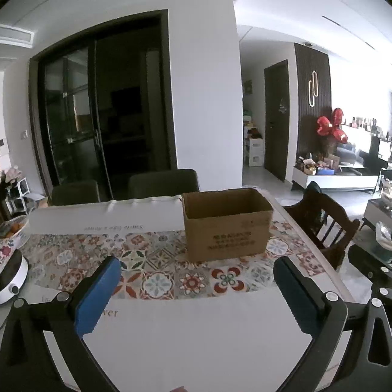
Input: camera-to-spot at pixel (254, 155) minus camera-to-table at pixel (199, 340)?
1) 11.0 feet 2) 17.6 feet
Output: 1
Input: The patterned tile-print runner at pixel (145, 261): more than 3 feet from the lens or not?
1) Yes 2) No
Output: 2
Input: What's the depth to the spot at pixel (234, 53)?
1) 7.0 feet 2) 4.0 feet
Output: 2
